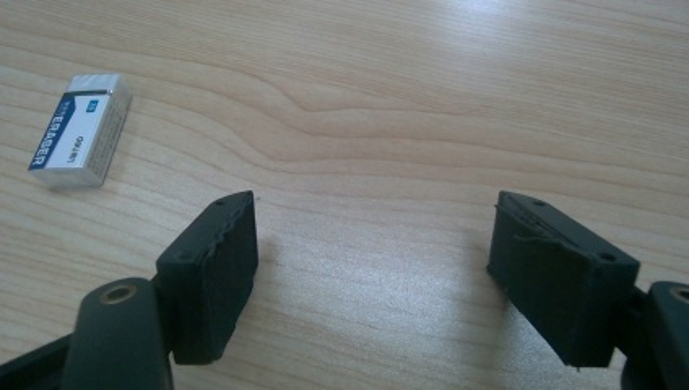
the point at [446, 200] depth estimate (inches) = 4.6
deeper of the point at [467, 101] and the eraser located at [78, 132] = point at [467, 101]
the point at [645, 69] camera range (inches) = 5.8
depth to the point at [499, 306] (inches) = 3.9
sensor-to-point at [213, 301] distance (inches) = 2.6
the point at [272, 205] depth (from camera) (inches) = 4.6
